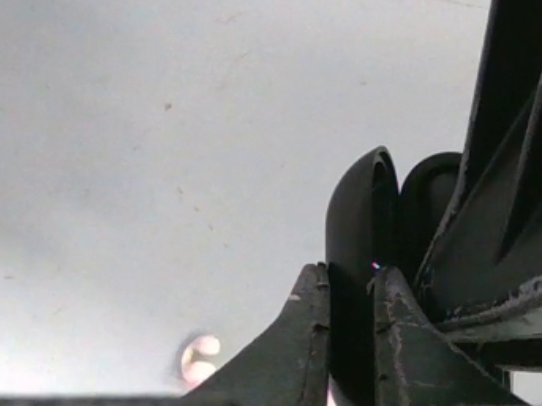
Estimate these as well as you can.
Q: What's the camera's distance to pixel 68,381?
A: Approximately 422 millimeters
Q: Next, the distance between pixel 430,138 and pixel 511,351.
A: Approximately 292 millimeters
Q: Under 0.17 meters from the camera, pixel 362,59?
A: No
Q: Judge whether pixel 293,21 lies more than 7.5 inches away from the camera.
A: Yes
